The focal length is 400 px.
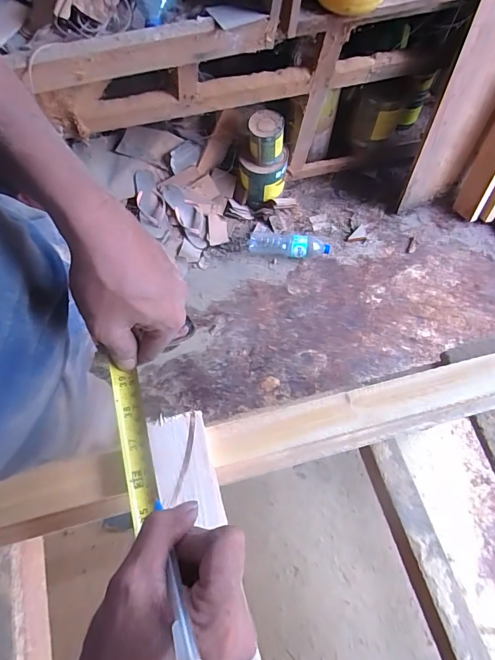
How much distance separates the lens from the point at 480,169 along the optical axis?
1.504m

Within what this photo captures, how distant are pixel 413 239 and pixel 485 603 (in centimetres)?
112.6

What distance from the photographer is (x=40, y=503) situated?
309mm

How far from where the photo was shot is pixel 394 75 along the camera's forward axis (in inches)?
46.38

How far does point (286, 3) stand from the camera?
760mm

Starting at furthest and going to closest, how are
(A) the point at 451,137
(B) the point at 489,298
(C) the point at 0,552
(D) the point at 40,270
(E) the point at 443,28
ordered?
1. (B) the point at 489,298
2. (A) the point at 451,137
3. (E) the point at 443,28
4. (C) the point at 0,552
5. (D) the point at 40,270

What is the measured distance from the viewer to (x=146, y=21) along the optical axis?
0.739 m

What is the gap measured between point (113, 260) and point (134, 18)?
2.687 ft

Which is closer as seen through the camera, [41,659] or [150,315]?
[150,315]

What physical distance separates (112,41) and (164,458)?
774 millimetres

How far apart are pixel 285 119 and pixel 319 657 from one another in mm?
1522

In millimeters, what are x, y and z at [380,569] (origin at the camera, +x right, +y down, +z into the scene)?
(347, 625, 1115)

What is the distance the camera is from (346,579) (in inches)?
43.59

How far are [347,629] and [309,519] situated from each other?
0.259 meters

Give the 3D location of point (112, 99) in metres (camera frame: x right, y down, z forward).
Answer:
(-0.360, -0.614, 1.027)

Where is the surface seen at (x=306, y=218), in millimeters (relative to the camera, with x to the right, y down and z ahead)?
(221, -427, 1520)

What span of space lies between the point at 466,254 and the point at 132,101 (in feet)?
4.145

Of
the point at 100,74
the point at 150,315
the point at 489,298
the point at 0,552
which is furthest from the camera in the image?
the point at 489,298

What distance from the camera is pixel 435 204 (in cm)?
156.9

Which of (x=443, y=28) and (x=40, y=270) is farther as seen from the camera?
(x=443, y=28)

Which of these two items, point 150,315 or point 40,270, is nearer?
point 150,315

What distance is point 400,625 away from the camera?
3.574ft

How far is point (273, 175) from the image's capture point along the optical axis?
4.418ft
